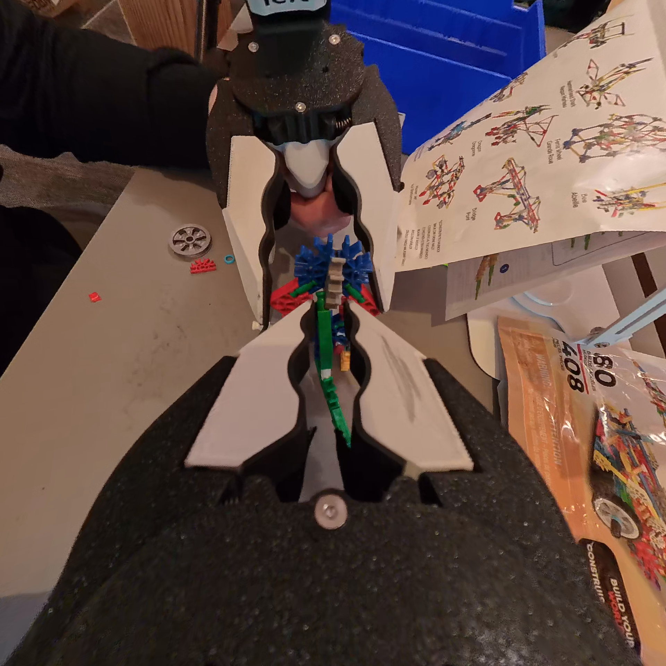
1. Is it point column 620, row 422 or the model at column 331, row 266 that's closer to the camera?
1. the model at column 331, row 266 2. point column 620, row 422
1. the model at column 331, row 266
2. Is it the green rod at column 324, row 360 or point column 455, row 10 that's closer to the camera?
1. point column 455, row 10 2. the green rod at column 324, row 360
2. the green rod at column 324, row 360
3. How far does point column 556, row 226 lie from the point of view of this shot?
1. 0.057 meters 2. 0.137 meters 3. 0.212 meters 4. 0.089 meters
2. 0.137 meters
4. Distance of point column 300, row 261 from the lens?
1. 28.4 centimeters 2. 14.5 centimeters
2. 14.5 centimeters
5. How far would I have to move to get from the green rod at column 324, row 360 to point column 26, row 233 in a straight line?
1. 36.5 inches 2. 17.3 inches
2. 17.3 inches
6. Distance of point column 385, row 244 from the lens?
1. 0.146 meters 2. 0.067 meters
1. 0.146 meters
